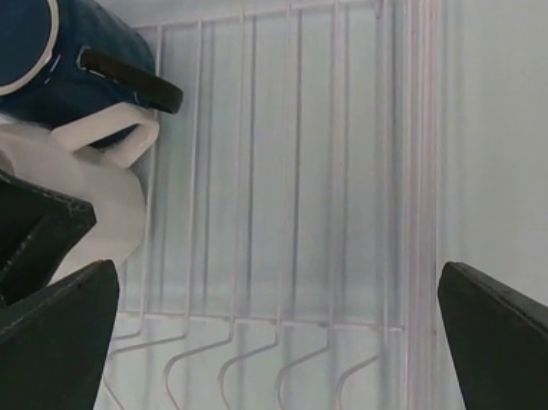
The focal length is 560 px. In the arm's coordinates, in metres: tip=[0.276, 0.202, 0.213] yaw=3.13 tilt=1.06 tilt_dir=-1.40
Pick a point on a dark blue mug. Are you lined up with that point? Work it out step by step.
Dark blue mug: at (40, 56)
Where the gripper would land, going straight down: (381, 283)
Gap right in the picture ≈ -0.153 m
Gap up in the picture ≈ 0.115 m
Picture right, in the arm's axes = (cos(yaw), sin(yaw)) = (cos(3.13), sin(3.13)) = (-1.000, 0.012)
Picture up, in the arm's axes = (-sin(yaw), cos(yaw)) = (-0.012, -1.000)
Move = gap right × picture right + gap up × picture up = -0.153 × (-1.000, 0.012) + 0.115 × (-0.012, -1.000) = (0.152, -0.117) m
Goal = tip + move = (0.276, 0.202) + (0.152, -0.117) = (0.428, 0.085) m
Distance to move = √(0.152² + (-0.117)²) = 0.192 m
Lined up (within 0.02 m)? 0.192 ≥ 0.02, so no
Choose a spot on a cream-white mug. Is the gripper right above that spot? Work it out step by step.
Cream-white mug: at (56, 158)
Where the gripper would land, going straight down: (381, 283)
Gap right in the picture ≈ -0.149 m
Gap up in the picture ≈ 0.063 m
Picture right, in the arm's axes = (cos(yaw), sin(yaw)) = (cos(3.13), sin(3.13)) = (-1.000, 0.012)
Picture up, in the arm's axes = (-sin(yaw), cos(yaw)) = (-0.012, -1.000)
Move = gap right × picture right + gap up × picture up = -0.149 × (-1.000, 0.012) + 0.063 × (-0.012, -1.000) = (0.148, -0.065) m
Goal = tip + move = (0.276, 0.202) + (0.148, -0.065) = (0.424, 0.137) m
Distance to move = √(0.148² + (-0.065)²) = 0.162 m
Lined up (within 0.02 m)? 0.162 ≥ 0.02, so no
